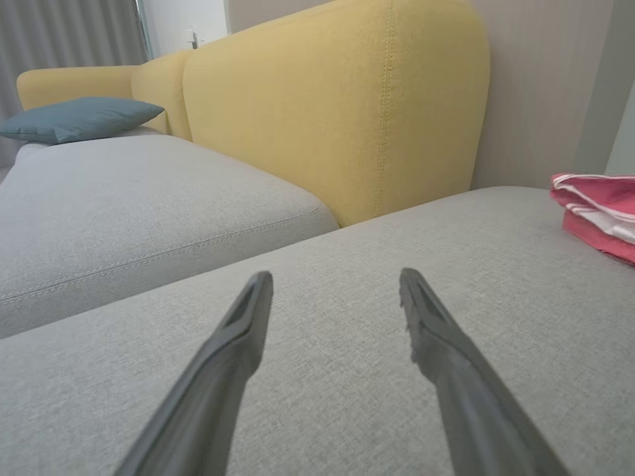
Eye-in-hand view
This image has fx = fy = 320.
point-to-point distance the yellow backrest at pixel (334, 99)–the blue pillow at pixel (77, 119) (cm)	118
farther of the surface at (444, 188) and the surface at (8, 132)	surface at (8, 132)
viewer distance to the yellow backrest at pixel (334, 99) (cm)	57
distance the surface at (27, 145) to the surface at (444, 188) (cm)	163
